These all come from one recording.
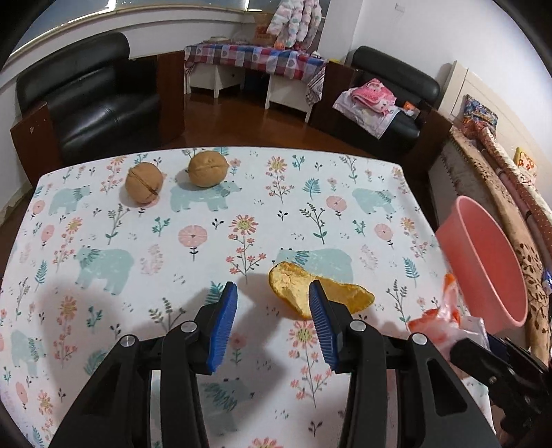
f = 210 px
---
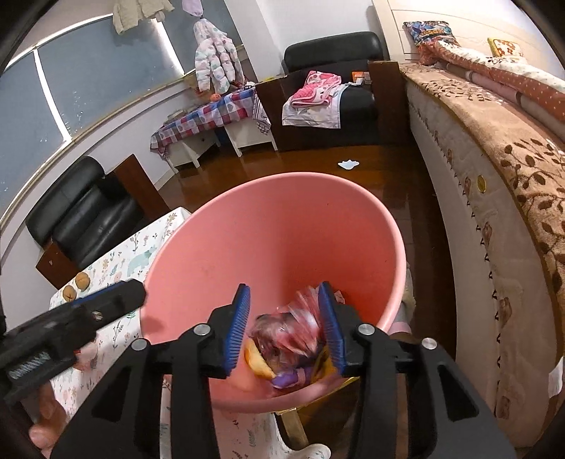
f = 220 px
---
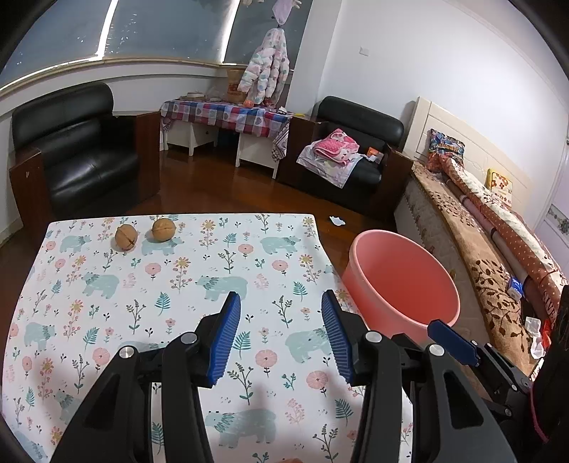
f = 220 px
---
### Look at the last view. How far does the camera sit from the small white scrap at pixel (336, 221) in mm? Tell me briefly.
Roughly 1416 millimeters.

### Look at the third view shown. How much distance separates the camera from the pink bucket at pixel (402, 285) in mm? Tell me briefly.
Somewhere near 416 millimeters.

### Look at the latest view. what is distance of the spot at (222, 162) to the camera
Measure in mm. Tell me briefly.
1855 millimeters from the camera.

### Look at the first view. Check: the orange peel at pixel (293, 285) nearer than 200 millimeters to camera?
Yep

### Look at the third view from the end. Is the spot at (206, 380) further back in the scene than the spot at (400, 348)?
Yep

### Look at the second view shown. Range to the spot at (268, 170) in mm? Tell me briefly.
1416 millimeters from the camera.

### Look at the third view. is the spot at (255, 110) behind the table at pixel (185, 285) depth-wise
Yep

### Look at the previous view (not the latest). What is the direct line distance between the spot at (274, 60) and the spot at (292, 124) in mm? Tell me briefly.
That's roughly 877 millimeters.

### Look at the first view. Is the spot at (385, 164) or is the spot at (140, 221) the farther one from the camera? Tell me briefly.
The more distant is the spot at (385, 164).

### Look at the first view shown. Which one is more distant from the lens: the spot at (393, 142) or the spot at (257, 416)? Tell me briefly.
The spot at (393, 142) lies farther out.

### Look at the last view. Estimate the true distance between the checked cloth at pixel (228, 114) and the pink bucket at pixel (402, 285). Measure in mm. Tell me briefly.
Somewhere around 1682 millimeters.

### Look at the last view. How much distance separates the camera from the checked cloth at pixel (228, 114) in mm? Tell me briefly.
Close to 1489 millimeters.

